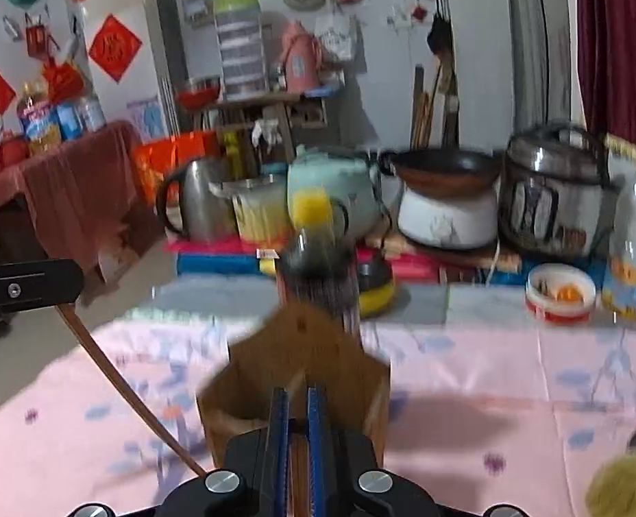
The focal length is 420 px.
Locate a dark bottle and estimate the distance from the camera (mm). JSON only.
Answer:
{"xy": [317, 272], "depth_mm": 357}

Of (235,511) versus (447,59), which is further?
(447,59)

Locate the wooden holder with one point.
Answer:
[293, 382]

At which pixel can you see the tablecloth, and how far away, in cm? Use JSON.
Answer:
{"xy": [506, 402], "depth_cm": 44.7}

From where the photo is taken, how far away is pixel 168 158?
200.0 centimetres

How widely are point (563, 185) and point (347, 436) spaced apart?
0.83 meters

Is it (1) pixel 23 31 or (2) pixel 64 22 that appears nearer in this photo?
(1) pixel 23 31

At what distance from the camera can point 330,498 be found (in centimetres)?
7.2

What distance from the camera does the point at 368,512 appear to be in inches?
2.73

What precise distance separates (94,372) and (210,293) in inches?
12.43

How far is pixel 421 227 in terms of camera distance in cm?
86.9

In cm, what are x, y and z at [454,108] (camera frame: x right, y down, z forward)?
(73.3, -81.0, 208.5)

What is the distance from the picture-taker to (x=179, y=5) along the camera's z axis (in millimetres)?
2207

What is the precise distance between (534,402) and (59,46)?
3316mm

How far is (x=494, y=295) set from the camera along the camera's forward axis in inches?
28.35

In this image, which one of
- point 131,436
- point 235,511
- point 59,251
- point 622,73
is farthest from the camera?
point 59,251

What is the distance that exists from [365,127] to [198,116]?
958mm

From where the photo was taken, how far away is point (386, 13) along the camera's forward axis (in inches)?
80.18

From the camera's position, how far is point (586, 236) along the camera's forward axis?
30.39 inches

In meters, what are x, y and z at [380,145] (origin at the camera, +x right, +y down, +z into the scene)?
(0.374, -0.677, 2.432)
